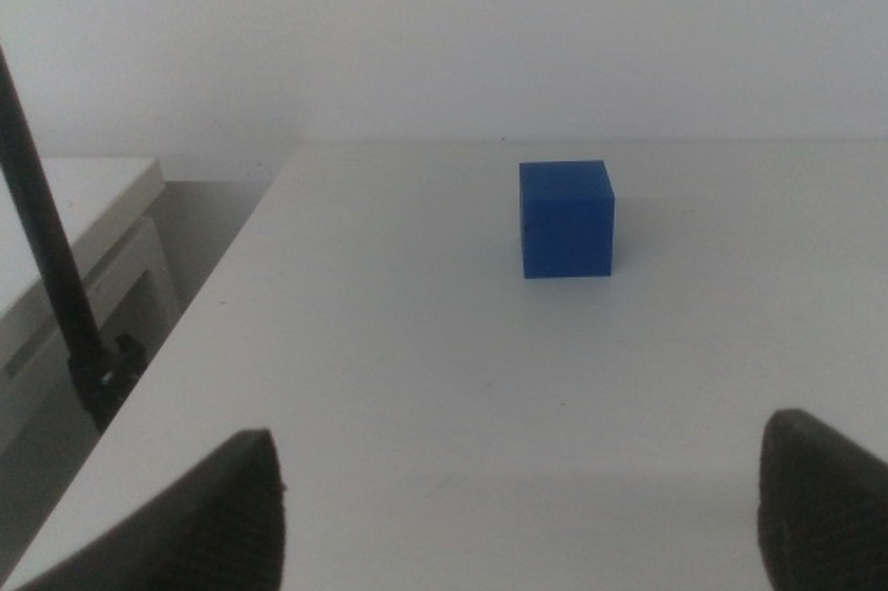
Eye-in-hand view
Would you say the blue cube at (x=565, y=186) is wider than 7 centimeters? True or false? false
Distance of the dark stand pole at (x=106, y=370) from the lens? Roughly 47.8 centimeters from the viewpoint.
i need the depth for the blue cube at (x=565, y=186) I'd say 43.8 centimeters.
what is distance between the blue cube at (x=565, y=186) and the dark stand pole at (x=106, y=370) I'd say 29.5 centimeters.
